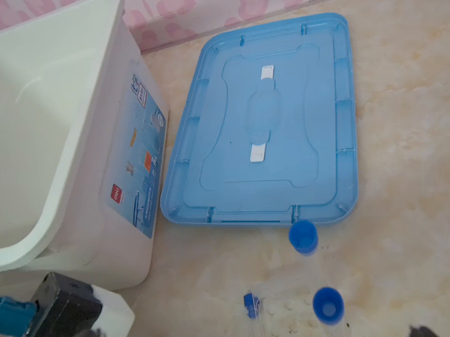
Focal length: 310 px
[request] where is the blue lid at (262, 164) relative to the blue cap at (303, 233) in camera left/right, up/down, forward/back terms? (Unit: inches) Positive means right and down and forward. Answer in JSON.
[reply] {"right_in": -0.6, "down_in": -1.5, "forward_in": 8.7}
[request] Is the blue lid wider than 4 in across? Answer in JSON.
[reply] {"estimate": true}
